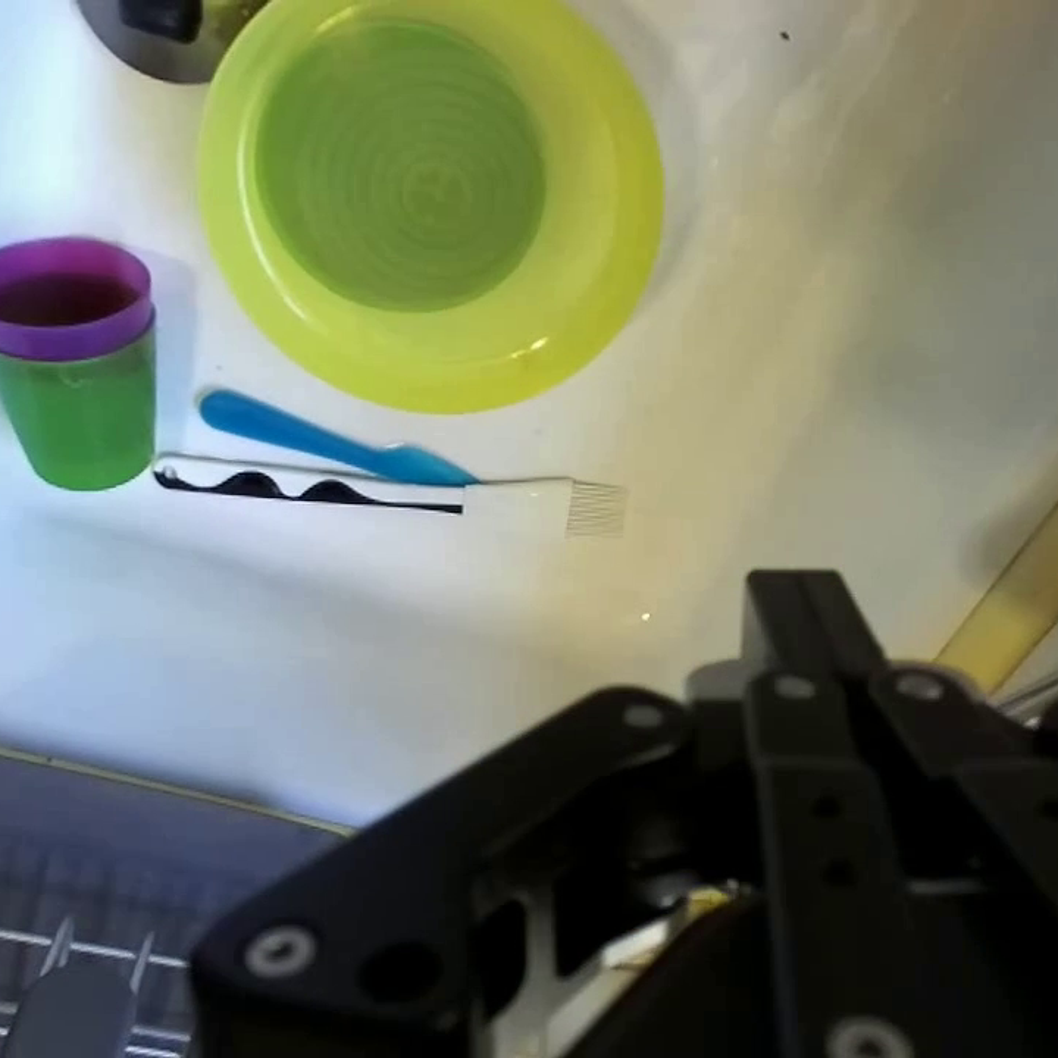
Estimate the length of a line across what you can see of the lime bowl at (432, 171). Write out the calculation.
Physical size ≈ 18.6 cm
Edges: (202, 206), (661, 206)
Size in the image = 661 - 202 = 459 px
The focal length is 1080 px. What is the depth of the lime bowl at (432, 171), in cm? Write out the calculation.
Distance = focal length * physical size / size in the image = 1080 * 18.6 / 459 = 43.8 cm
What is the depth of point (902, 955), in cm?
7.6
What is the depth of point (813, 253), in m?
0.52
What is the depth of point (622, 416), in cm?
57.1
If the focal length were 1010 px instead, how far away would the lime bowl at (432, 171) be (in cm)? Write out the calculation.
Distance = focal length * physical size / size in the image = 1010 * 18.6 / 459 = 40.9 cm
